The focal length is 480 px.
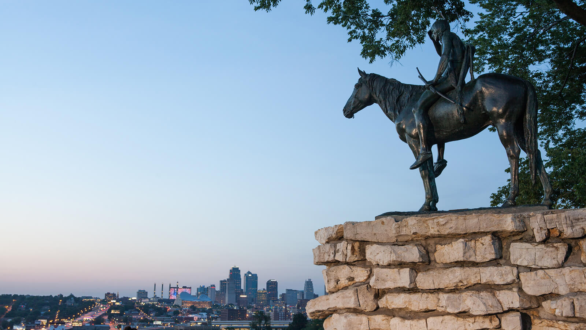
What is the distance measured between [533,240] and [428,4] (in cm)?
525

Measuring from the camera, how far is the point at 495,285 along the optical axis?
3973mm

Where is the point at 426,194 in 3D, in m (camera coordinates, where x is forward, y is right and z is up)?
(5.12, 1.41, -0.31)

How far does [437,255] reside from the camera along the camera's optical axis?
4.26 meters

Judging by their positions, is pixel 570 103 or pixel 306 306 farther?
pixel 570 103

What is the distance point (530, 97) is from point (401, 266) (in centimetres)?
205

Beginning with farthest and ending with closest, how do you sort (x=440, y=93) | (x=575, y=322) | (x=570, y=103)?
(x=570, y=103) > (x=440, y=93) > (x=575, y=322)

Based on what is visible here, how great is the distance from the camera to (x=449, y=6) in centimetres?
860

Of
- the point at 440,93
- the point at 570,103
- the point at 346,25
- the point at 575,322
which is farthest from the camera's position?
the point at 570,103

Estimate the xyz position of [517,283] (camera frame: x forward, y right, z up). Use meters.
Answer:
(3.92, 1.82, -0.96)

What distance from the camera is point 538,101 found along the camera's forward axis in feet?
38.1

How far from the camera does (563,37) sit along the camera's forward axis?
11797mm

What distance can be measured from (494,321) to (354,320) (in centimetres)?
121

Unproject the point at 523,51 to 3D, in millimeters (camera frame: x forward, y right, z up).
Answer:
(11164, 5308, 2605)

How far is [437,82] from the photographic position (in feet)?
16.6

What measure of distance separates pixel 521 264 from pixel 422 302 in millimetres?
862

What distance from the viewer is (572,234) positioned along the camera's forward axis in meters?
3.77

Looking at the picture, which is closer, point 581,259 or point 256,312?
point 581,259

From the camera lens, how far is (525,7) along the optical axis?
506 inches

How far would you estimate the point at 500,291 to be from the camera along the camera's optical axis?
3.92 m

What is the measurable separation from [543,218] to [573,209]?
0.84 feet

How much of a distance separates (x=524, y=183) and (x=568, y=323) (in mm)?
9156

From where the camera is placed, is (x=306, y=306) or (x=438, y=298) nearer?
(x=438, y=298)
